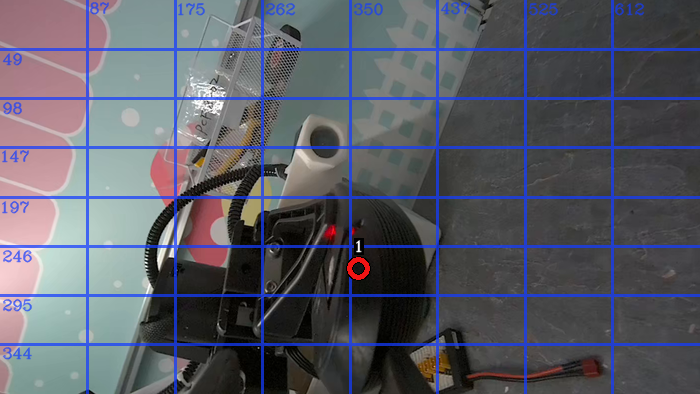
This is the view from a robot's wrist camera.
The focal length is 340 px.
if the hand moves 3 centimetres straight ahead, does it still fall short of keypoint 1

Nope

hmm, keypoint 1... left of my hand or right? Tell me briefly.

Pretty sure it's right.

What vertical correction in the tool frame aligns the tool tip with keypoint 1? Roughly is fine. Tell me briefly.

I'd say 2 centimetres up.

